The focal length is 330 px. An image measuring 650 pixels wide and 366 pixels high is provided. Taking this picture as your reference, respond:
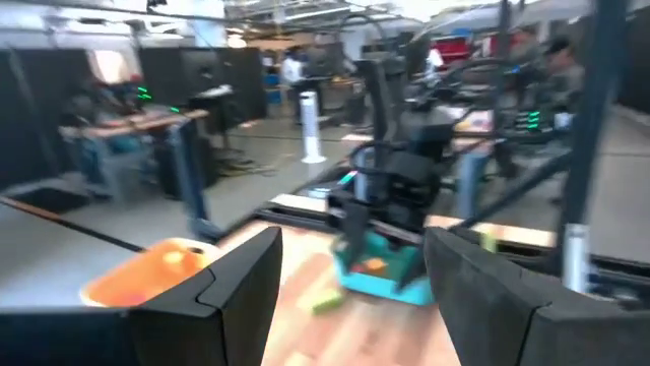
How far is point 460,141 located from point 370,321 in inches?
52.29

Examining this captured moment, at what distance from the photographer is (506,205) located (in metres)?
0.604

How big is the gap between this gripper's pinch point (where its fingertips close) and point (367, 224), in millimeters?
269

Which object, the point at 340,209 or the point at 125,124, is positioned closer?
the point at 340,209

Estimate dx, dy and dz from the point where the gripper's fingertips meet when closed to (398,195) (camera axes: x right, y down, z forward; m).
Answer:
(0.073, -0.007, 0.272)

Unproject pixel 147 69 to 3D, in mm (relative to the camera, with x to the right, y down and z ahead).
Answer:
(-1943, -1256, 3537)

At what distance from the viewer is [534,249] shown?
0.680m

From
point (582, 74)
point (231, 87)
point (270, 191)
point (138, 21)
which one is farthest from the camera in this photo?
point (231, 87)

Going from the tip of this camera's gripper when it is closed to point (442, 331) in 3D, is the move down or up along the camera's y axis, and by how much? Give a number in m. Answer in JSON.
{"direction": "down", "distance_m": 0.210}

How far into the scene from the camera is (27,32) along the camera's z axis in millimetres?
3227

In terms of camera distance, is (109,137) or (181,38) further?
(181,38)

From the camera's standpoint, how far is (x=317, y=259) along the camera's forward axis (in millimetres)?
734

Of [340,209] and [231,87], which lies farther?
[231,87]

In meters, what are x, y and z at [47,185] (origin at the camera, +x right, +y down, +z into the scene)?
(-3.081, -0.002, 3.583)

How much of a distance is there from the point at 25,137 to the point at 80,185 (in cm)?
67.4

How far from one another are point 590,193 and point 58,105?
14.787ft

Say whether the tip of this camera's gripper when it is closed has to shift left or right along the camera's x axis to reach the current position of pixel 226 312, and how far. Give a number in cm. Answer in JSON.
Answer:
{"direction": "left", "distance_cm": 2.8}

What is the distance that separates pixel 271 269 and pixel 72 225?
3.889 meters

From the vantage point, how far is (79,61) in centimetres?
353.7

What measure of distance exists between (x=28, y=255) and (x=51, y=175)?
4.434 feet

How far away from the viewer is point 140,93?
3.595 metres

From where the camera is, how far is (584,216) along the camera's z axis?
0.549 metres

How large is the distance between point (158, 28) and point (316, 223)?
4073mm

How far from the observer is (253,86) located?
4646mm

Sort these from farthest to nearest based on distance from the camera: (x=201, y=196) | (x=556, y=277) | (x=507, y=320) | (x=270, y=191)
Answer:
(x=270, y=191) → (x=201, y=196) → (x=556, y=277) → (x=507, y=320)

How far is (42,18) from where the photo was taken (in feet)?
10.695

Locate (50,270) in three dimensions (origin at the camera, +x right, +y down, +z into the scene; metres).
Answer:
(-2.031, 0.625, 2.389)
